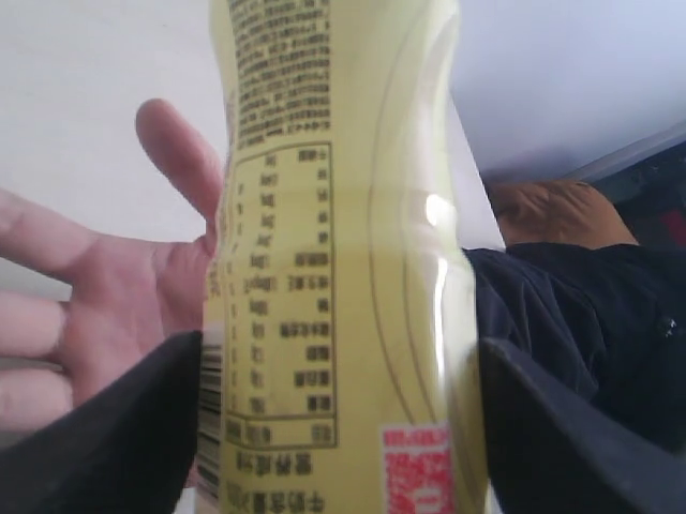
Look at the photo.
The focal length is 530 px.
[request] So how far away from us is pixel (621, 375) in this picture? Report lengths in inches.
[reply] 17.8 in
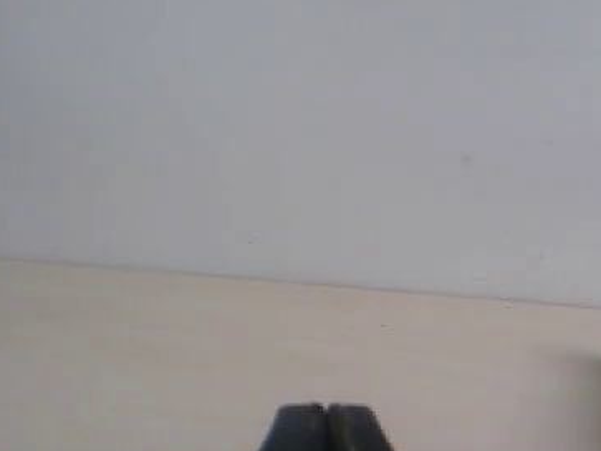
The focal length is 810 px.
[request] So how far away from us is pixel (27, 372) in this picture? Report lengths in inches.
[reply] 21.4 in
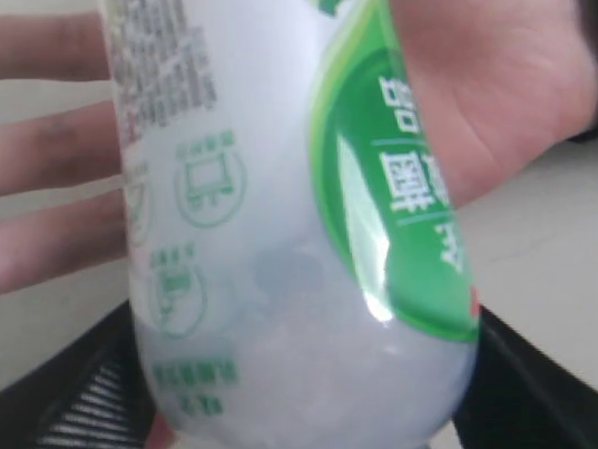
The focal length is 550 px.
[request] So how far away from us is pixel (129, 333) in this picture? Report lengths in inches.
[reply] 3.9 in
